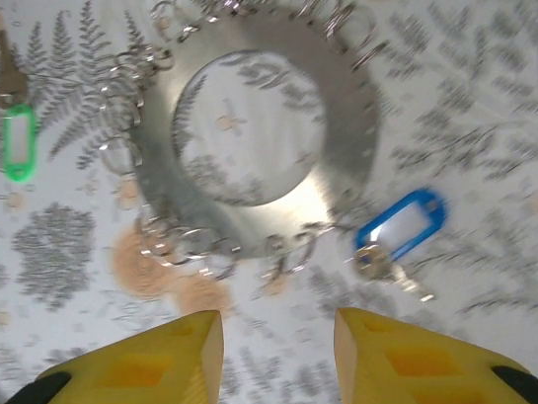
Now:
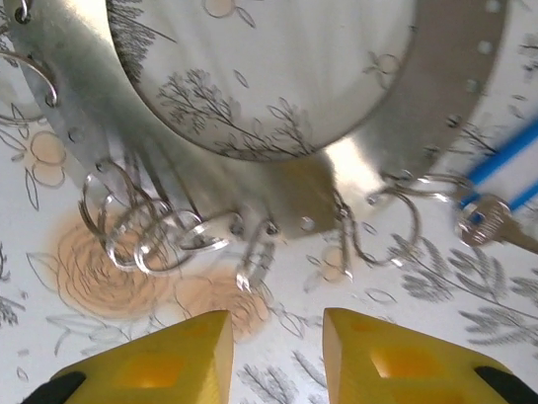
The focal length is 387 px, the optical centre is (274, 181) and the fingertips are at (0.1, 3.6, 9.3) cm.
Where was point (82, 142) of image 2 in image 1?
[146, 186]
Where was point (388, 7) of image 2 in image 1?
[310, 129]
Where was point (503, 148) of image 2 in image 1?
[382, 213]
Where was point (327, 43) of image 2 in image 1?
[277, 146]
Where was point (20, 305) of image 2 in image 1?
[93, 279]
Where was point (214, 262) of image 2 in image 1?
[201, 268]
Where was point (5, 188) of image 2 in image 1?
[105, 207]
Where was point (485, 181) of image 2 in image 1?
[370, 234]
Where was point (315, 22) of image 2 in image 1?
[271, 134]
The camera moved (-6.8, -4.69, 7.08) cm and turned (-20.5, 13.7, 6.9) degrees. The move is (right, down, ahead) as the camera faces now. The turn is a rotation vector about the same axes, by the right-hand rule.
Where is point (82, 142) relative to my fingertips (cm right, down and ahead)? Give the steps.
Match in image 1: (146, 186)
Lens distortion: small
Without the rotation = (146, 186) rotated by (20.5, -13.7, -6.9) degrees = (12, 58)
Disparity in y = 58 - 142 = -84 px
Pixels from centre = 58 - 181 = -123 px
Depth = (focal length * move down - pixels from centre * move ahead) / disparity = (387 * (-4.69) - (-123) * 7.08) / (-84) = (-1815.03 - (-870.84)) / (-84) = -944.19 / (-84) = 11.2 cm
Right of the camera = (x - centre x) * depth / focal length = (82 - 274) * 11.2 / 387 = -5.6 cm
Down from the camera = (y - centre y) * depth / focal length = (142 - 181) * 11.2 / 387 = -1.1 cm
Offset = (right, down, depth) - fingertips = (-5.6, -1.1, 11.2) - (0.1, 3.6, 9.3) = (-5.7, -4.7, 1.9) cm
Between the fingers? no
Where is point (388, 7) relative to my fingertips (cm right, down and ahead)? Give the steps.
Match in image 1: (310, 129)
Lens distortion: small
Without the rotation = (310, 129) rotated by (20.5, -13.7, -6.9) degrees = (198, -26)
Disparity in x = 198 - 388 = -190 px
Pixels from centre = 198 - 274 = -76 px
Depth = (focal length * move right - pixels from centre * move ahead) / disparity = (387 * (-6.8) - (-76) * 7.08) / (-190) = (-2631.6 - (-538.08)) / (-190) = -2093.52 / (-190) = 11.0 cm
Right of the camera = (x - centre x) * depth / focal length = (388 - 274) * 11.0 / 387 = 3.2 cm
Down from the camera = (y - centre y) * depth / focal length = (7 - 181) * 11.0 / 387 = -4.9 cm
Offset = (right, down, depth) - fingertips = (3.2, -4.9, 11.0) - (0.1, 3.6, 9.3) = (3.1, -8.5, 1.7) cm
Between the fingers? no
